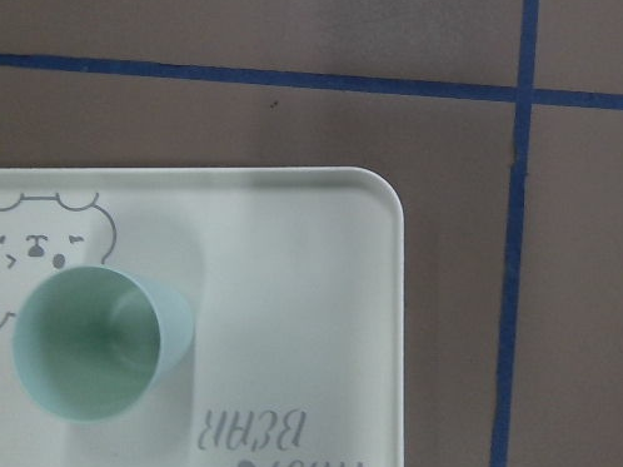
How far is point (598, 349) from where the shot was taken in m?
0.343

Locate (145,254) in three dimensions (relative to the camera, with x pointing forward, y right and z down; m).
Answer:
(0.373, -0.105, 0.013)

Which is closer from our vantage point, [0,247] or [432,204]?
[432,204]

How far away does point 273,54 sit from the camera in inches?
14.82

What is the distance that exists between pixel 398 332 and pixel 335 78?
166 mm

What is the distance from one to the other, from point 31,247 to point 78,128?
82 millimetres

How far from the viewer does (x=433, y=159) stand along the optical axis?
0.360 meters

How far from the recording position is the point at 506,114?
1.176 ft

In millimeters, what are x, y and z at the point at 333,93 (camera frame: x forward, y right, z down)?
(370, 14, -91)

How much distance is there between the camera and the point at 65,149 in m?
0.384

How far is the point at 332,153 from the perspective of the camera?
1.204 ft

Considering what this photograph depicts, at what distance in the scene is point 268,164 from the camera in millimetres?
370

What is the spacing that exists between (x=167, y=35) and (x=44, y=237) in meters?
0.153

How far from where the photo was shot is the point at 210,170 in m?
0.364

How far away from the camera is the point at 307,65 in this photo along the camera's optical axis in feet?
1.226

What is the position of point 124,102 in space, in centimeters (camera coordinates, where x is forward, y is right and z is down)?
(38.3, -12.2, -8.6)

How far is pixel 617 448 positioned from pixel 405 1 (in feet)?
1.002

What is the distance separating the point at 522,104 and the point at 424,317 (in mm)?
148

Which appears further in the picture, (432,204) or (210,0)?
(210,0)

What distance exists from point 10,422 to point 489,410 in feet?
0.968
